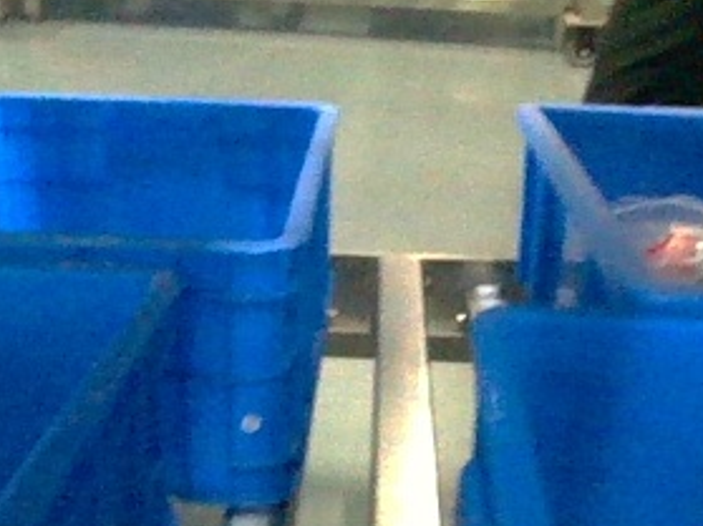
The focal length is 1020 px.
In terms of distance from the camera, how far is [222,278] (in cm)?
52.3

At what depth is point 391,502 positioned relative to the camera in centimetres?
58.1

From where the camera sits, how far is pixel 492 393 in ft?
1.259

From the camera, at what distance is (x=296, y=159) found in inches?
36.18

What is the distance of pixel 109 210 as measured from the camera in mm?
939

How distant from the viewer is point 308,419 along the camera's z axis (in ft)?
2.074

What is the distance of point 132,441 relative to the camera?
428mm

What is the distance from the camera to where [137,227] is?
3.092 ft

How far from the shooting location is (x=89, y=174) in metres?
0.930
